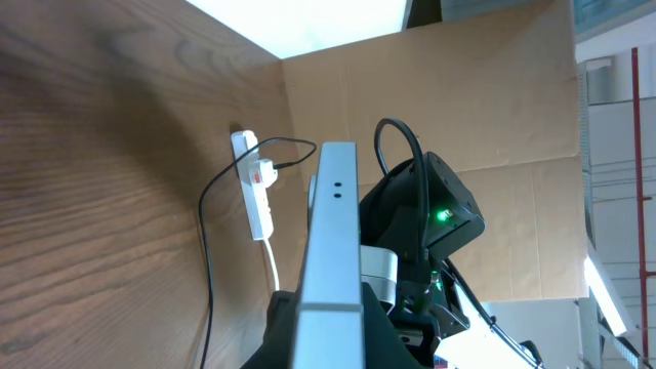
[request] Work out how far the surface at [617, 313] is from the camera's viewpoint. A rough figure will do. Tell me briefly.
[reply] 9 feet from the camera.
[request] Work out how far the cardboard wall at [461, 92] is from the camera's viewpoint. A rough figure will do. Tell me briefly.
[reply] 3 feet from the camera.
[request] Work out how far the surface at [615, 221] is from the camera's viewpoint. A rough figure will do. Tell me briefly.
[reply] 9 feet from the camera.
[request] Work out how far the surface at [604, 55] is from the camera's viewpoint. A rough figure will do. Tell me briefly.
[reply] 9 feet from the camera.
